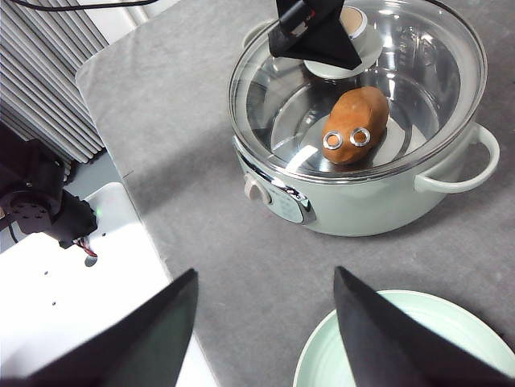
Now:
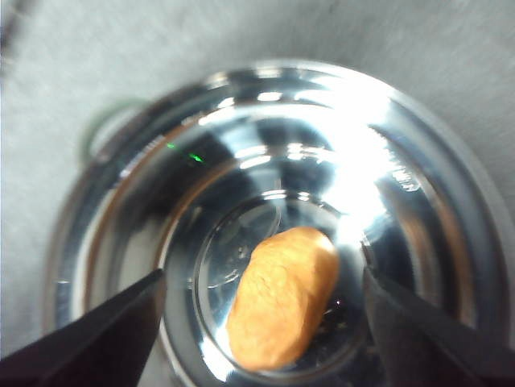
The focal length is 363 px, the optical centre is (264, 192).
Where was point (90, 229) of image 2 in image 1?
[251, 77]
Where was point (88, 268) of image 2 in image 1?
[249, 96]
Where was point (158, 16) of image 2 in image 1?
[267, 13]
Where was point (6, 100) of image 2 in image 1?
[157, 60]
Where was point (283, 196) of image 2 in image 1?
hidden
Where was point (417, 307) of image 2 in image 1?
on the gripper
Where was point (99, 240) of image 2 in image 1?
[254, 86]
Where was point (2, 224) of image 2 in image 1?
[152, 128]
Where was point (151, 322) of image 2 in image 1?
on the gripper
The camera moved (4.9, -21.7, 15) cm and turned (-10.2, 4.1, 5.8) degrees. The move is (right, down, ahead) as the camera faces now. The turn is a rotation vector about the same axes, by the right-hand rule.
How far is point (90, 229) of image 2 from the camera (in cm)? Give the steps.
Same point in image 1: (251, 77)
Lens distortion: small
Without the rotation = (251, 77) rotated by (10.2, -4.1, -5.8) degrees = (207, 3)
Parallax in y = 3 - 229 = -226 px
Pixels from centre = 3 - 192 = -189 px
Depth = (focal length · move down - pixels from centre · move ahead) / parallax = (363 · (-21.7) - (-189) · 15) / (-226) = (-7877.1 - (-2835)) / (-226) = -5042.1 / (-226) = 22.3 cm
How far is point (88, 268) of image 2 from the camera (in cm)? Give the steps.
Same point in image 1: (249, 96)
Lens distortion: small
Without the rotation = (249, 96) rotated by (10.2, -4.1, -5.8) degrees = (207, 25)
Parallax in y = 25 - 268 = -243 px
Pixels from centre = 25 - 192 = -167 px
Depth = (focal length · move down - pixels from centre · move ahead) / parallax = (363 · (-21.7) - (-167) · 15) / (-243) = (-7877.1 - (-2505)) / (-243) = -5372.1 / (-243) = 22.1 cm
